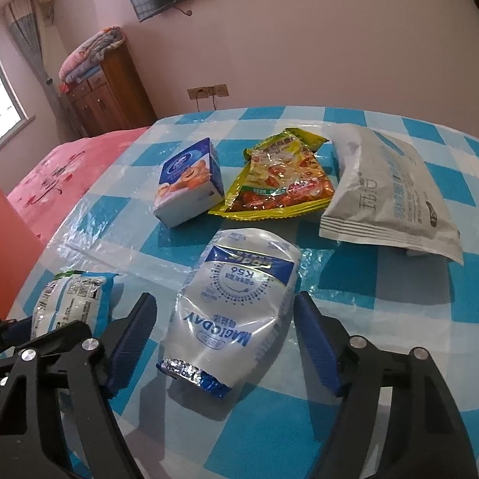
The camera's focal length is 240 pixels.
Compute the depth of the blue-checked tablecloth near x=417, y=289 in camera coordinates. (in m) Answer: It's roughly 0.105 m from the lens.
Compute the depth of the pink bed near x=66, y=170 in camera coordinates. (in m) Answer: It's roughly 0.729 m from the lens.
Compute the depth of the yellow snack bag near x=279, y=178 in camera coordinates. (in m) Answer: It's roughly 0.165 m from the lens.
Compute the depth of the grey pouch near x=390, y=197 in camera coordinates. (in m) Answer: It's roughly 0.108 m from the lens.
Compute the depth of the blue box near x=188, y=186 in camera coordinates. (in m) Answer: It's roughly 0.158 m from the lens.
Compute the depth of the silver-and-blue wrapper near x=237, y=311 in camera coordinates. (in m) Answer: It's roughly 0.105 m from the lens.
